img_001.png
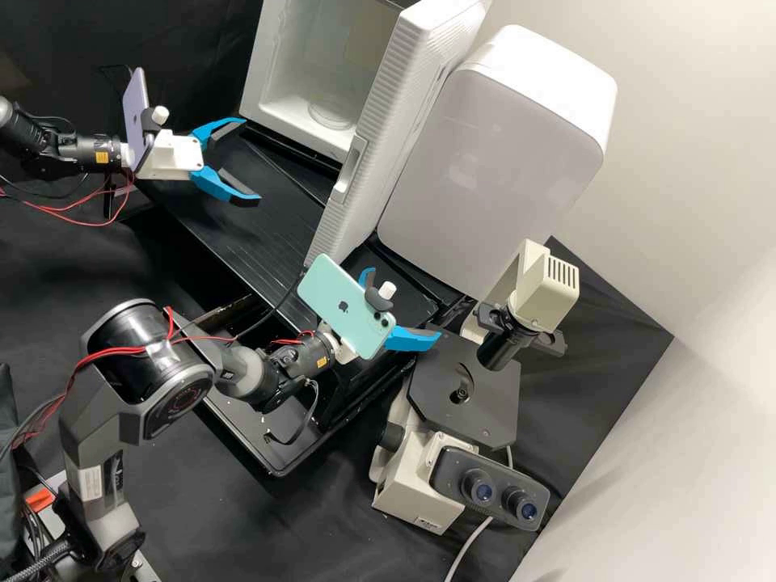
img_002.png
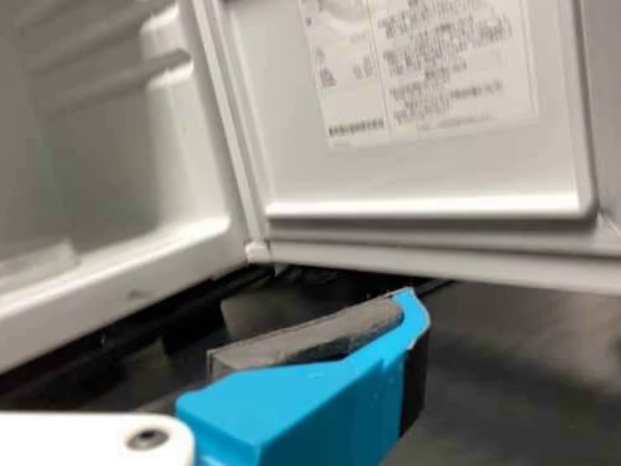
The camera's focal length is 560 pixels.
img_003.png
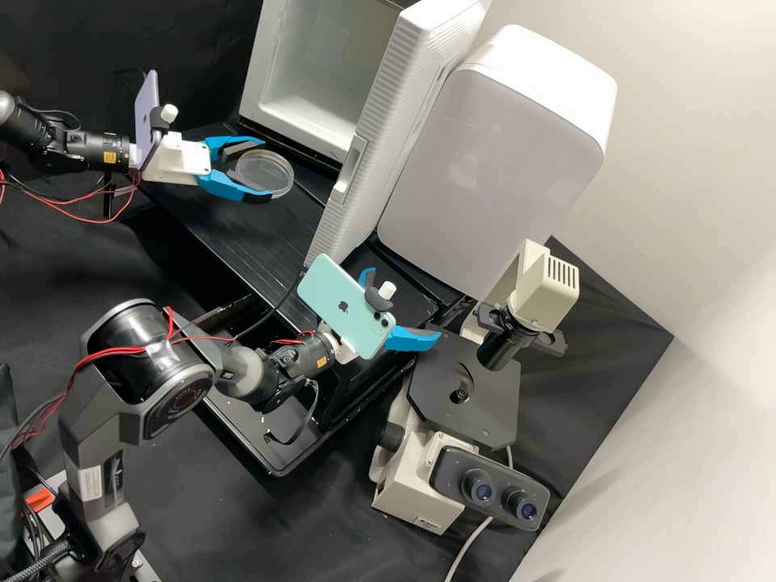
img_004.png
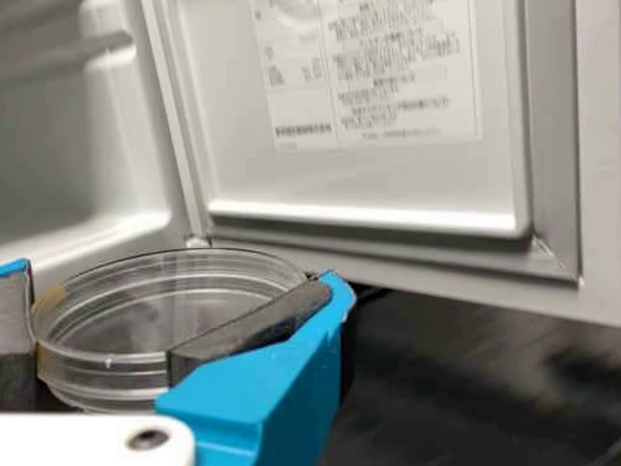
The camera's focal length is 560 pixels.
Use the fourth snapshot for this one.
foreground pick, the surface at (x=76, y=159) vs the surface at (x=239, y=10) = surface at (x=239, y=10)
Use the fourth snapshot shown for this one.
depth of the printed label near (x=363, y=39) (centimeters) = 29.2
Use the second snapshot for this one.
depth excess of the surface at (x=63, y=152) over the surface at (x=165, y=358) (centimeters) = 19.3
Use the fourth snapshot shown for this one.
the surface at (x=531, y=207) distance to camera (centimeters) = 25.3
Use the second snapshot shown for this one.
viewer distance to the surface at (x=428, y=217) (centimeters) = 31.7
